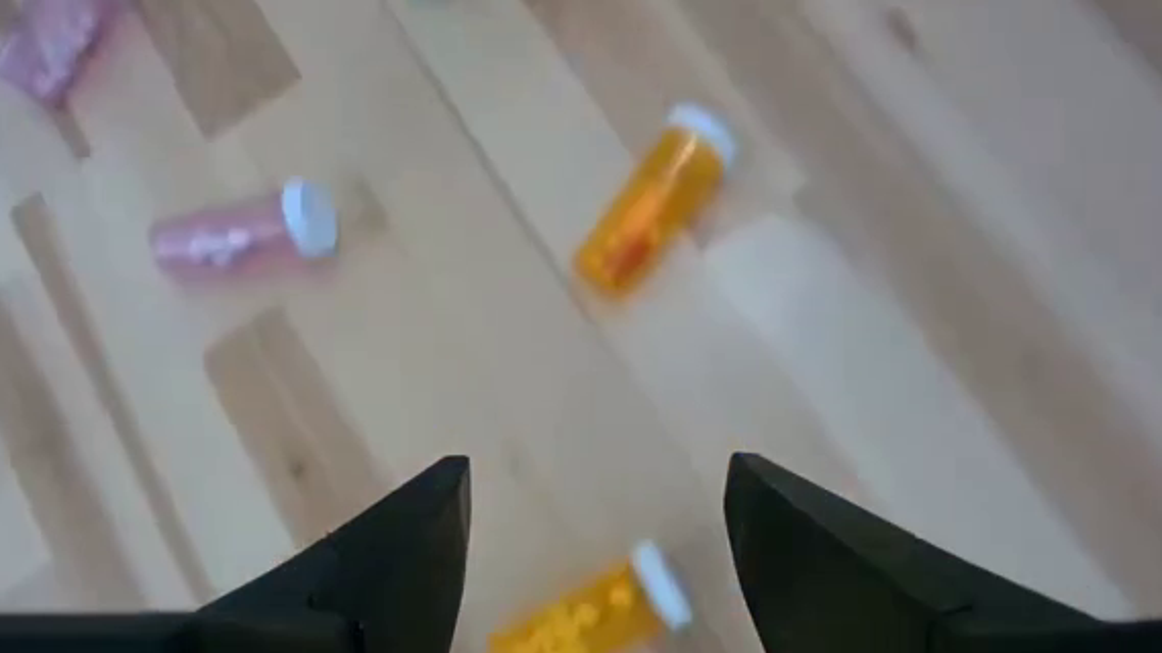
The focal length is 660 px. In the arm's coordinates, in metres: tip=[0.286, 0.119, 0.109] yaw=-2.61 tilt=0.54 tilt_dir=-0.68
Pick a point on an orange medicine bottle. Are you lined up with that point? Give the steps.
Orange medicine bottle: at (664, 196)
Spot straight below the gripper: (643, 476)
Gap right in the image ~ 0.010 m
Gap up in the image ~ 0.092 m
Image right, in the arm's axes = (cos(yaw), sin(yaw)) = (cos(-2.61), sin(-2.61)) = (-0.862, -0.507)
Image up, in the arm's axes = (-sin(yaw), cos(yaw)) = (0.507, -0.862)
Move = gap right * image right + gap up * image up = 0.010 * (-0.862, -0.507) + 0.092 * (0.507, -0.862) = (0.038, -0.084) m
Target = tip + move = (0.286, 0.119) + (0.038, -0.084) = (0.324, 0.035) m
Length of the move = sqrt(0.038**2 + (-0.084)**2) = 0.092 m
Lined up (within 0.02 m)? 0.092 >= 0.02, so no
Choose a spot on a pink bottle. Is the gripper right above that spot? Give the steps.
Pink bottle: at (260, 235)
Spot straight below the gripper: (643, 476)
Gap right in the image ~ -0.140 m
Gap up in the image ~ 0.089 m
Image right, in the arm's axes = (cos(yaw), sin(yaw)) = (cos(-2.61), sin(-2.61)) = (-0.862, -0.507)
Image up, in the arm's axes = (-sin(yaw), cos(yaw)) = (0.507, -0.862)
Move = gap right * image right + gap up * image up = -0.140 * (-0.862, -0.507) + 0.089 * (0.507, -0.862) = (0.166, -0.006) m
Target = tip + move = (0.286, 0.119) + (0.166, -0.006) = (0.452, 0.113) m
Length of the move = sqrt(0.166**2 + (-0.006)**2) = 0.166 m
Lined up (within 0.02 m)? 0.166 >= 0.02, so no
